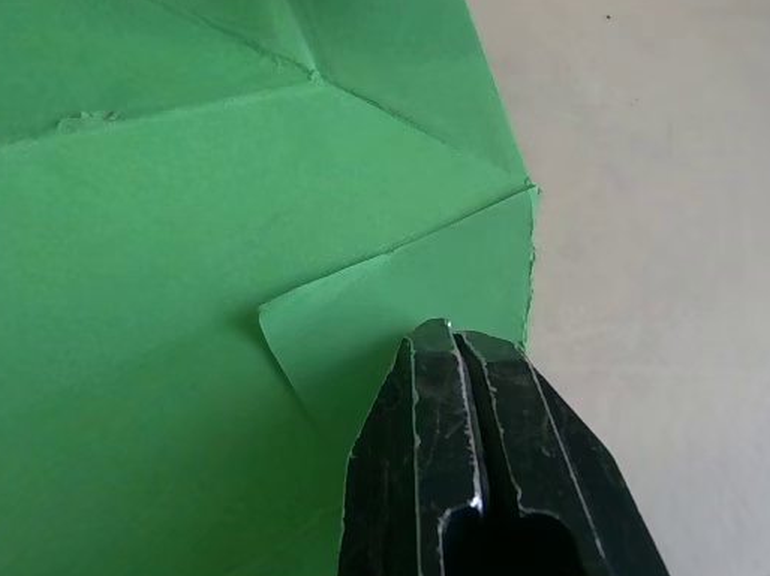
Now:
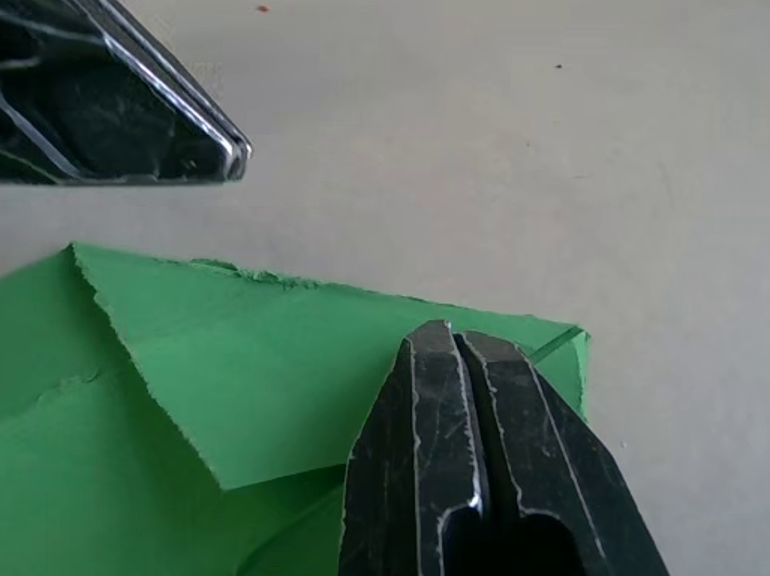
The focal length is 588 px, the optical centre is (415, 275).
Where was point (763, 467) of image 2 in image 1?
[688, 336]
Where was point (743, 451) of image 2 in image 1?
[677, 321]
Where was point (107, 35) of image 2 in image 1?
out of view
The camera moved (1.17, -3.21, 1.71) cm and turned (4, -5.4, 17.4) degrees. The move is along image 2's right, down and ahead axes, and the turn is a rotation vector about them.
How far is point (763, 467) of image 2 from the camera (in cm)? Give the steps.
Match in image 1: (688, 336)
Lens distortion: small
Corrected for the turn = (688, 336) rotated by (-4, 5.4, -17.4) degrees = (772, 283)
Parallax in y = 283 - 467 = -184 px
Pixels from centre = 283 - 275 = 8 px
Depth = (focal length * move down - pixels from centre * move ahead) / parallax = (588 * (-3.21) - 8 * 1.71) / (-184) = (-1887.48 - 13.68) / (-184) = -1901.16 / (-184) = 10.3 cm
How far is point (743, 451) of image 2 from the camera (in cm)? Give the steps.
Match in image 1: (677, 321)
Lens distortion: small
Corrected for the turn = (677, 321) rotated by (-4, 5.4, -17.4) degrees = (755, 272)
Parallax in y = 272 - 451 = -179 px
Pixels from centre = 272 - 275 = -3 px
Depth = (focal length * move down - pixels from centre * move ahead) / parallax = (588 * (-3.21) - (-3) * 1.71) / (-179) = (-1887.48 - (-5.13)) / (-179) = -1882.35 / (-179) = 10.5 cm
